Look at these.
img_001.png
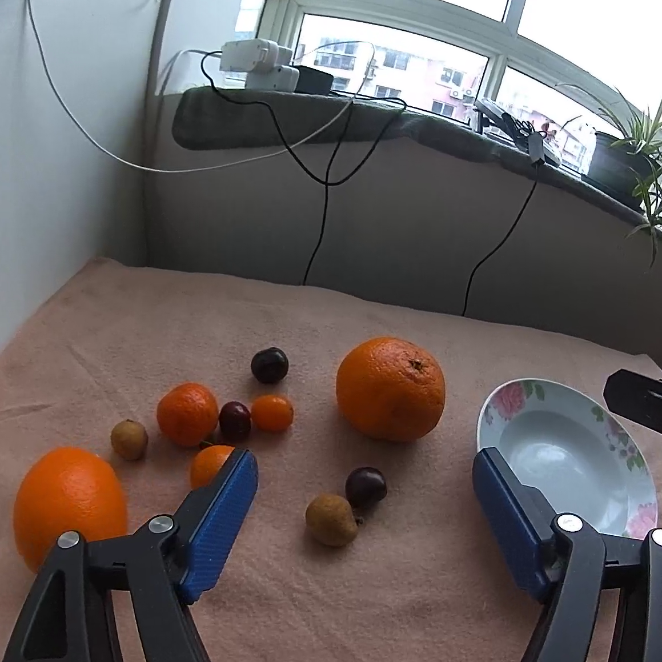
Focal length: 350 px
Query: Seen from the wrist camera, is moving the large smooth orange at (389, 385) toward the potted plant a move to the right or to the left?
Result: right
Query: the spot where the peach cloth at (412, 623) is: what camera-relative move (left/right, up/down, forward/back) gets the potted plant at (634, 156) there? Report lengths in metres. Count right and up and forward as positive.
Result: (-0.42, -0.47, -0.23)
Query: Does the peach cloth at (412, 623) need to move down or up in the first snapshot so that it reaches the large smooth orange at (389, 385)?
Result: up
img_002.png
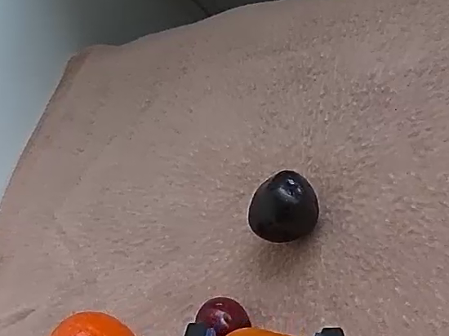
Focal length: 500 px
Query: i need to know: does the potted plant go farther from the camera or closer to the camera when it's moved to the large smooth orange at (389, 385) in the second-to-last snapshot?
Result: closer
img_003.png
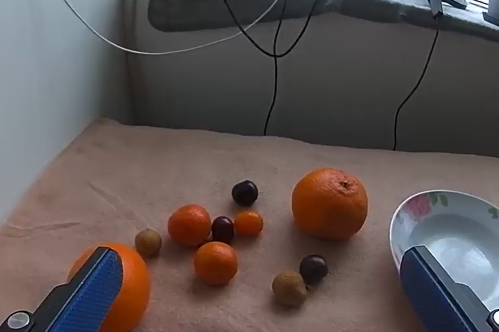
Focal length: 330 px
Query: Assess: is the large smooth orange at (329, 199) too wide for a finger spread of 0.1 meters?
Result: No.
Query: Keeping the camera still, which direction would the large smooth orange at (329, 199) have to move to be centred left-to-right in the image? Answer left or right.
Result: left
